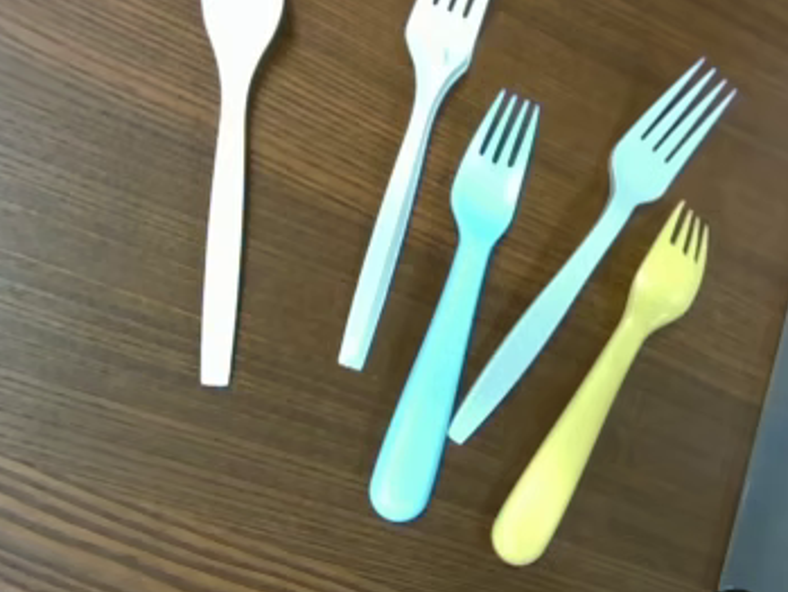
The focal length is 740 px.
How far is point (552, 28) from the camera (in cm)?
29.1
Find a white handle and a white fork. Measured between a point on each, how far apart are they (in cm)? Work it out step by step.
White handle: at (387, 240), depth ≈ 26.2 cm
White fork: at (240, 39), depth ≈ 24.7 cm
Offset in the image plane ≈ 8.3 cm
Depth offset = 26.2 − 24.7 = 1.5 cm
Straight-line distance = √(offset in the image plane² + depth offset²) = √(8.3² + 1.5²) = 8.4 cm
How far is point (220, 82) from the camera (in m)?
0.26
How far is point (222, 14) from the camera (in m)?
0.24
